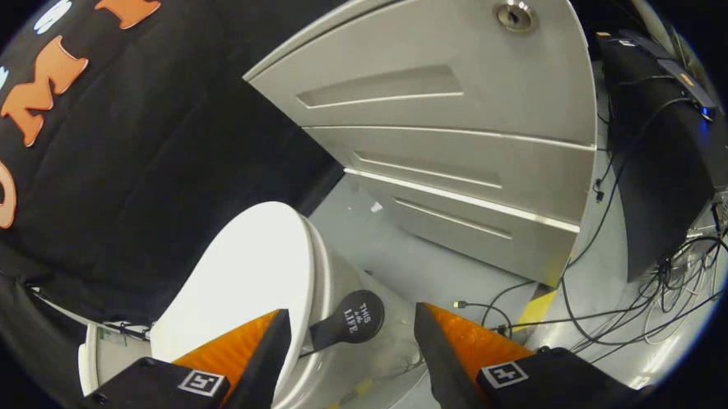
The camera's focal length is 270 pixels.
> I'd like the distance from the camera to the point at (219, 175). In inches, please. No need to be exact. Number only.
39
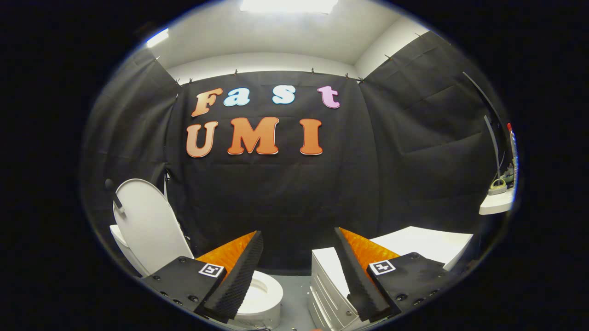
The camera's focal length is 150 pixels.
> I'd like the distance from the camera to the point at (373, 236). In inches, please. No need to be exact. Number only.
46
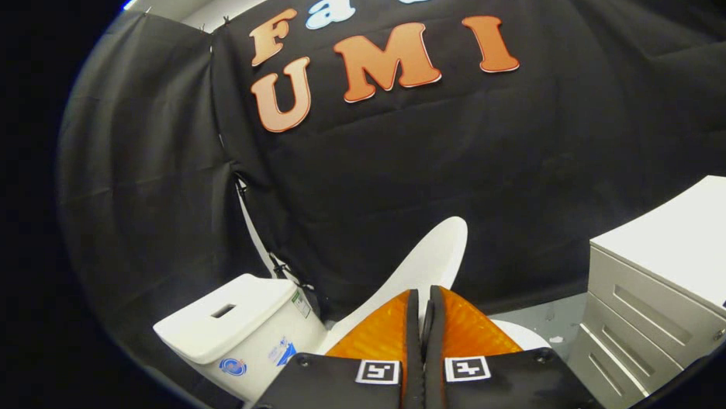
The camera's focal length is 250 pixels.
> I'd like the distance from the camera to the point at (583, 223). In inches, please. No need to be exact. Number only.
33
